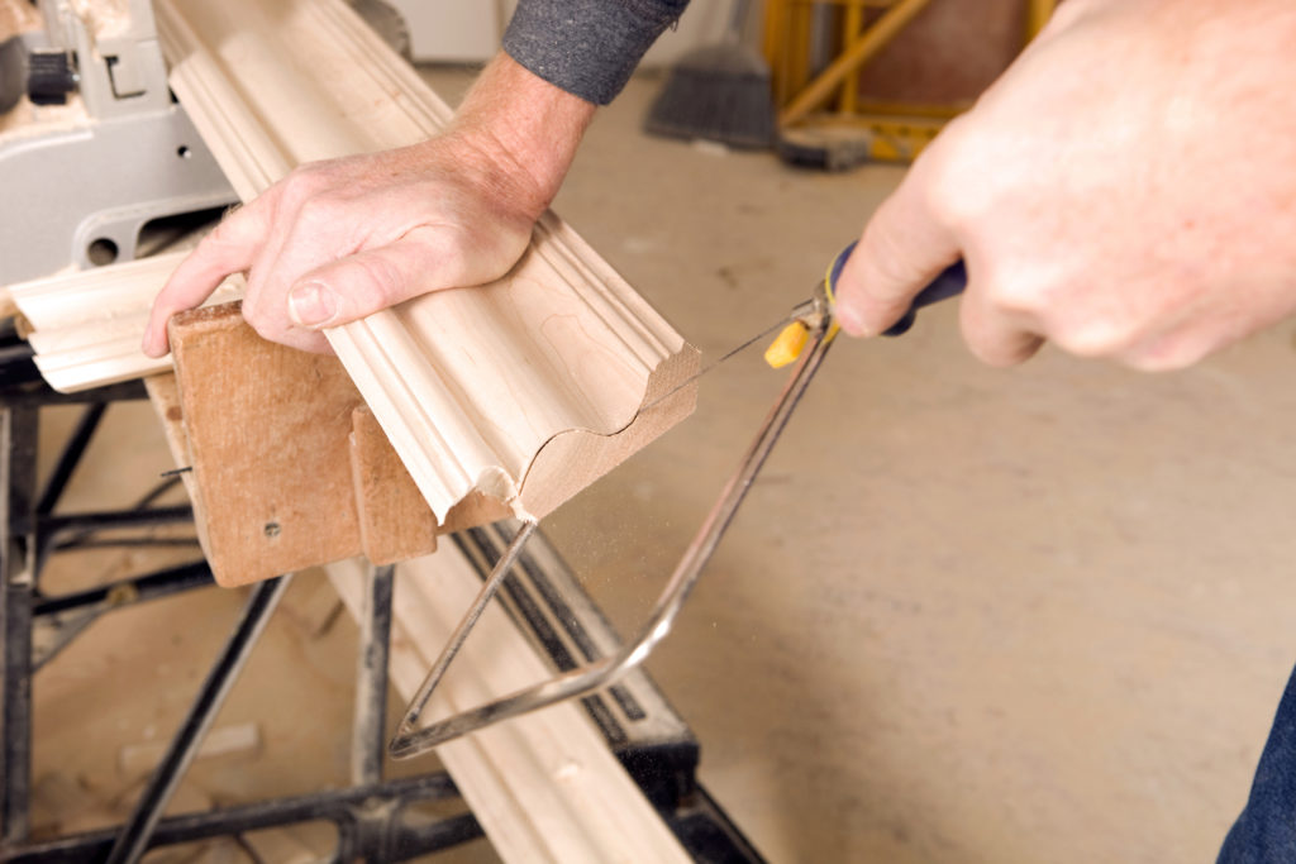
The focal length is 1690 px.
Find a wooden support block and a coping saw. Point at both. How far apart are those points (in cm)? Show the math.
Wooden support block: pixel (281, 456), depth ≈ 63.1 cm
Coping saw: pixel (695, 558), depth ≈ 54.1 cm
Difference across the image ≈ 15.5 cm
Depth difference = 63.1 - 54.1 = 9.0 cm
Total distance = √(difference across the image² + depth difference²) = √(15.5² + 9.0²) = 17.9 cm
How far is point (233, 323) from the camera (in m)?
0.597
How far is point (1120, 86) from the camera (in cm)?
43.4
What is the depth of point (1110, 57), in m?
0.436
